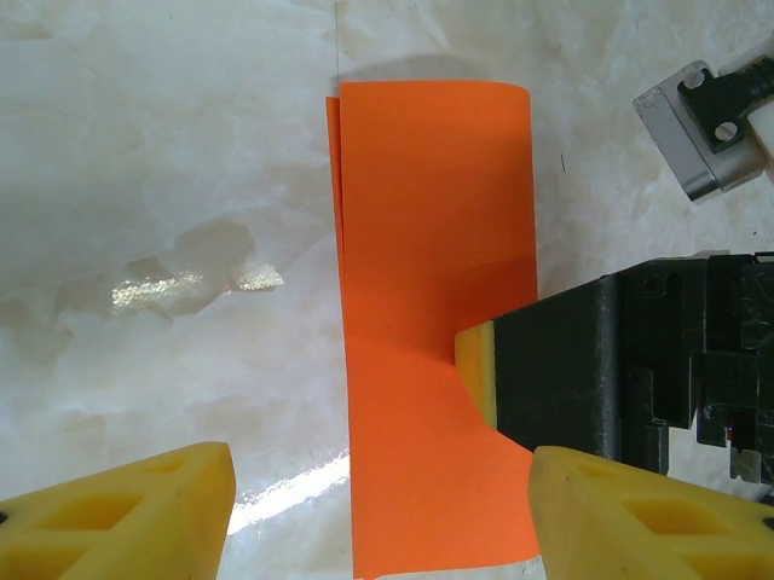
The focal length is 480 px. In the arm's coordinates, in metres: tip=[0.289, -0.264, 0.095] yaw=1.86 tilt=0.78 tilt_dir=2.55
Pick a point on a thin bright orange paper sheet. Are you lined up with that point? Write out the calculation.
Thin bright orange paper sheet: pixel (431, 157)
Spot straight below the gripper: (236, 398)
Error right in the image ≈ 0.080 m
Error up in the image ≈ 0.092 m
Image right, in the arm's axes = (cos(yaw), sin(yaw)) = (cos(1.86), sin(1.86)) = (-0.285, 0.958)
Image up, in the arm's axes = (-sin(yaw), cos(yaw)) = (-0.958, -0.285)
Move = error right · image right + error up · image up = 0.080 · (-0.285, 0.958) + 0.092 · (-0.958, -0.285) = (-0.111, 0.050) m
New position = tip + move = (0.289, -0.264) + (-0.111, 0.050) = (0.178, -0.214) m
Distance to move = √((-0.111)² + 0.050²) = 0.122 m
Lined up (within 0.02 m)? 0.122 ≥ 0.02, so no
